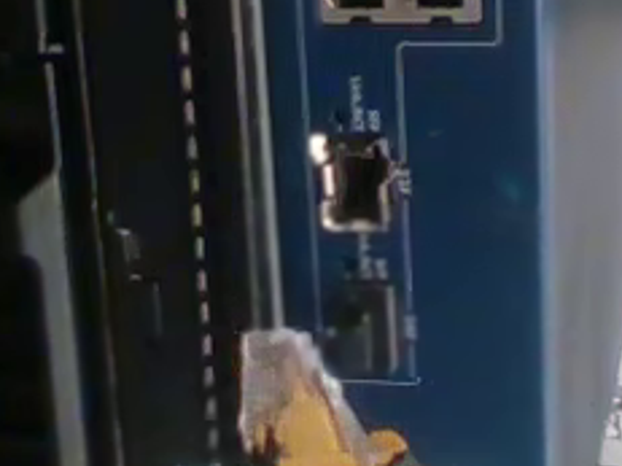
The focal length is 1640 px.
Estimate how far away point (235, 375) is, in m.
0.267
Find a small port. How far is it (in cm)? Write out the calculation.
Position in the image: (356, 168)
Opposite edges: (352, 133), (352, 230)
Size in pixels = 230 - 133 = 97 px
Physical size ≈ 1.6 cm
Distance = focal length × physical size / size in pixels = 1640 × 1.6 / 97 = 27.1 cm
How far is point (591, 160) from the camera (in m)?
0.314
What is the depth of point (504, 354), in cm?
26.6
